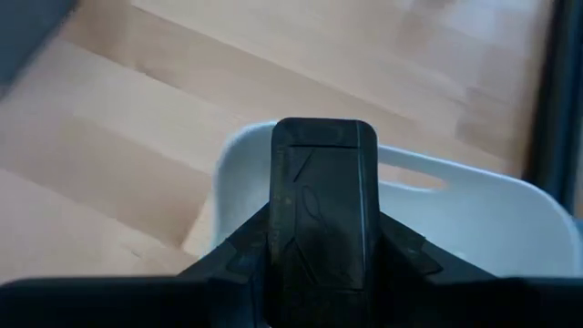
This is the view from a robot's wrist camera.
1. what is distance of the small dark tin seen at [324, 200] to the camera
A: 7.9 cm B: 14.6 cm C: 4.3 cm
A
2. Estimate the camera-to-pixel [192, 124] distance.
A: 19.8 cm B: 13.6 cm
A
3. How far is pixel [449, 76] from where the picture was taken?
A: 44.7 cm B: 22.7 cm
B
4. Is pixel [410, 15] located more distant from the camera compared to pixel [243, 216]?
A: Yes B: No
A
